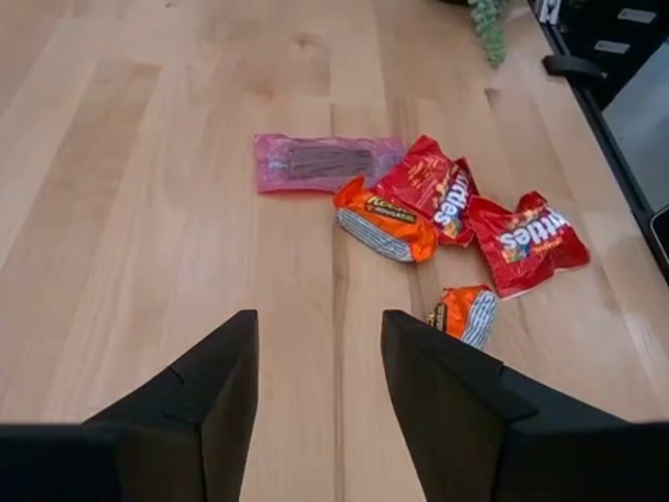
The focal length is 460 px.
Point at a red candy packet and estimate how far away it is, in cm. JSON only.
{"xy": [531, 246], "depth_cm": 28.8}
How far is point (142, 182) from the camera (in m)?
0.298
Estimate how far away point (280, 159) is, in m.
0.324
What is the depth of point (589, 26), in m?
0.594
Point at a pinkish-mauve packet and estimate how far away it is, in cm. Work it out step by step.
Location: (301, 163)
Opposite edges: (256, 163), (398, 163)
Size in the image = 398 - 256 = 142 px
True size ~ 10.4 cm
Distance = focal length * true size / size in the image = 460 * 10.4 / 142 = 33.7 cm
